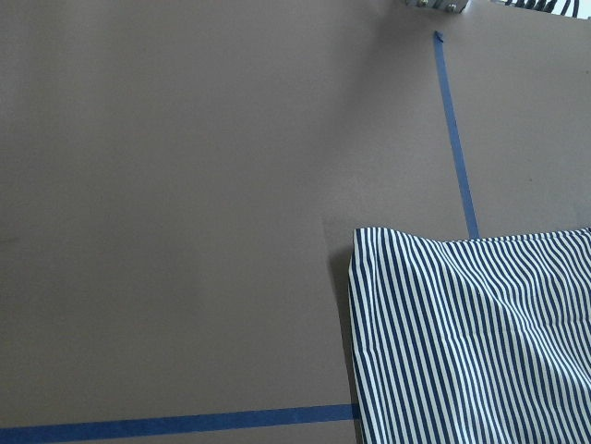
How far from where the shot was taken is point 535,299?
352 millimetres

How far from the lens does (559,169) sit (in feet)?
1.358

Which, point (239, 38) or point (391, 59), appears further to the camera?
point (391, 59)

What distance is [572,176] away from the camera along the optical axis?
41.6 cm

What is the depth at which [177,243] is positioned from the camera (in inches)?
12.13

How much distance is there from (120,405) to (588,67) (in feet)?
1.835

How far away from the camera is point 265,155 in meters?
0.347

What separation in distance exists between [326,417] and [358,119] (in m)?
0.243

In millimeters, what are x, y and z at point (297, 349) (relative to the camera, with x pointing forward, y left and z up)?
(303, -1, -88)

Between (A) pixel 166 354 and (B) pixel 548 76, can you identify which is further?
(B) pixel 548 76

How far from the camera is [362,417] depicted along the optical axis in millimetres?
296

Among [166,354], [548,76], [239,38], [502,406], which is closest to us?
[166,354]

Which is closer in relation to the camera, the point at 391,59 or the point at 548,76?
the point at 391,59

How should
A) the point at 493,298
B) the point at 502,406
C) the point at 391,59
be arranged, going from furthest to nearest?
the point at 391,59 > the point at 493,298 > the point at 502,406

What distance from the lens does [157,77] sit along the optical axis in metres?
0.348

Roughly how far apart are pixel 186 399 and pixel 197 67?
0.848 feet

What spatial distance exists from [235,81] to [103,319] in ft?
0.703

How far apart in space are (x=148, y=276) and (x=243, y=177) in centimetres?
10.3

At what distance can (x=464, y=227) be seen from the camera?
1.207 feet

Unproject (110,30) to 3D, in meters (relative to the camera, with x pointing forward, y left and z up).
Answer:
(0.353, 0.153, 0.159)

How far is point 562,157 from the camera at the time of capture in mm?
421

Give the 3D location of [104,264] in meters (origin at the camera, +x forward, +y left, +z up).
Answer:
(0.293, 0.130, -0.027)

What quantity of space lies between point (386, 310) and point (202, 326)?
134 mm
